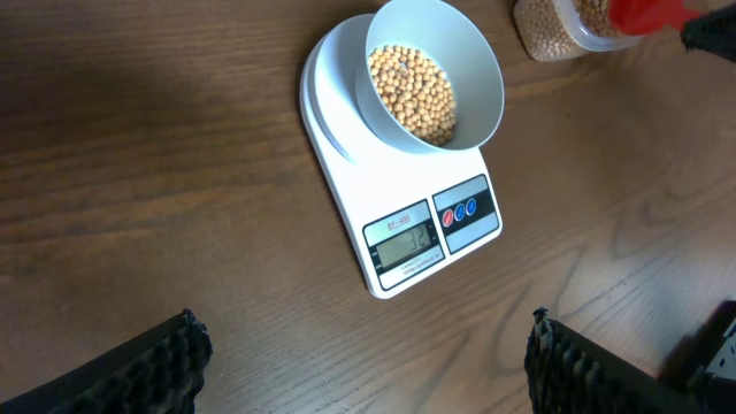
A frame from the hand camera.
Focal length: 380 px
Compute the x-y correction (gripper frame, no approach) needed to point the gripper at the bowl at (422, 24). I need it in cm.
4.1 cm to the right, 7.2 cm up
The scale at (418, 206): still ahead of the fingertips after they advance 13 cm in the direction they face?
yes
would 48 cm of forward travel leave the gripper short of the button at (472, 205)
no
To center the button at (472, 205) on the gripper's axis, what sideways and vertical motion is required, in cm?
9.3 cm to the right, 7.8 cm down
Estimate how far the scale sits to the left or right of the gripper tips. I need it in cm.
4.0 cm to the right
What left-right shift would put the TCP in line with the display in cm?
3.2 cm to the right
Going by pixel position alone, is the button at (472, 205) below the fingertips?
no
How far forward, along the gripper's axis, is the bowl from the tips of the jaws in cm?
about 25.6 cm
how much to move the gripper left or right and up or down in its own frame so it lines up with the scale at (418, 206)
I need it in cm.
4.0 cm to the right, 6.6 cm down
